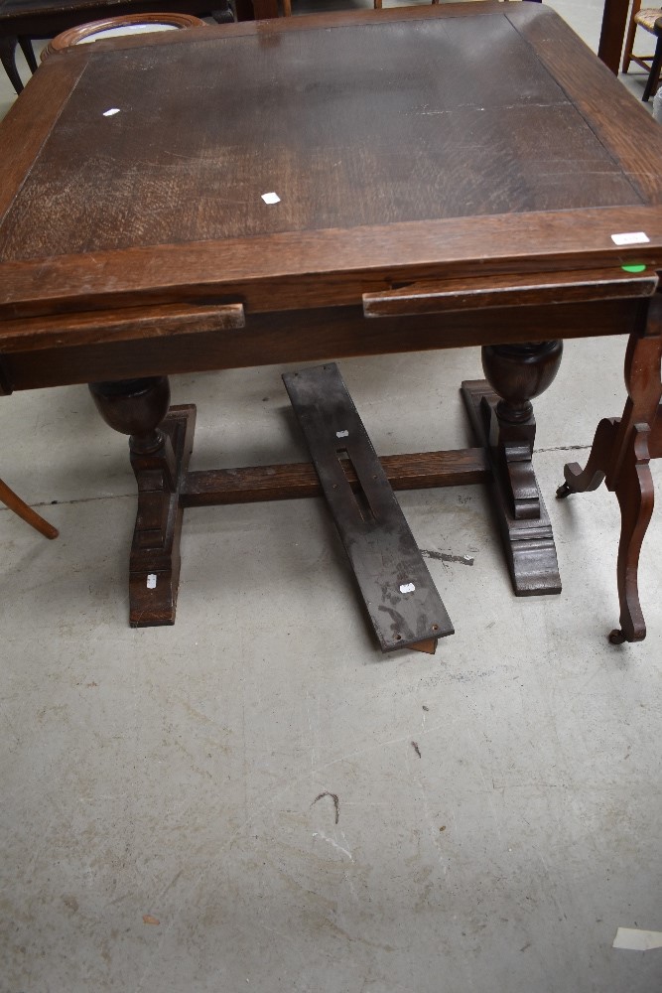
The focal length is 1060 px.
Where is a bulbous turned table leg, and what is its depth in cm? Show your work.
Pixel: (515, 456)
Opposite edges: (505, 345), (531, 595)
Apparent size = sqrt((531 - 505)**2 + (595 - 345)**2) = 251 px
Real size ~ 47.3 cm
Distance = focal length * real size / apparent size = 1060 * 47.3 / 251 = 199.8 cm
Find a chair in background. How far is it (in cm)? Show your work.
Pixel: (119, 28)
Opposite edges: (46, 46), (198, 18)
Apparent size = sqrt((198 - 46)**2 + (46 - 18)**2) = 155 px
Real size ~ 37.1 cm
Distance = focal length * real size / apparent size = 1060 * 37.1 / 155 = 253.7 cm
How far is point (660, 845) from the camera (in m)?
1.638
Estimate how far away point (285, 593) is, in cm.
200.6
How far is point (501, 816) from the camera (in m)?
1.680
